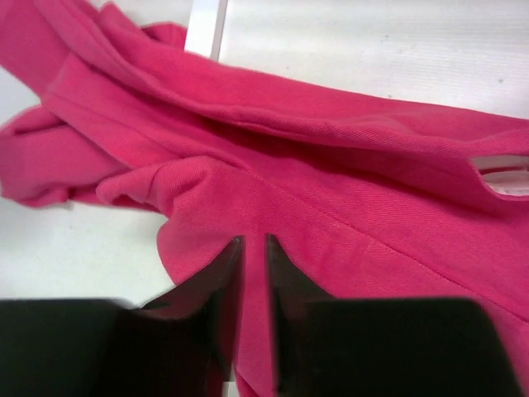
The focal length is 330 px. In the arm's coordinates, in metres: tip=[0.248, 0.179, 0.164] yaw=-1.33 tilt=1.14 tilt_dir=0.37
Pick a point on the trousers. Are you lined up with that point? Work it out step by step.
Trousers: at (331, 191)
Going straight down, the gripper lands at: (303, 261)
Error right in the image ~ 0.029 m
Error up in the image ~ 0.048 m
Image right, in the arm's axes = (cos(yaw), sin(yaw)) = (cos(-1.33), sin(-1.33)) = (0.238, -0.971)
Image up, in the arm's axes = (-sin(yaw), cos(yaw)) = (0.971, 0.238)
Move = error right * image right + error up * image up = 0.029 * (0.238, -0.971) + 0.048 * (0.971, 0.238) = (0.054, -0.017) m
New position = tip + move = (0.248, 0.179) + (0.054, -0.017) = (0.302, 0.162) m
Length of the move = sqrt(0.054**2 + (-0.017)**2) = 0.057 m
Lined up (within 0.02 m)? 0.057 >= 0.02, so no
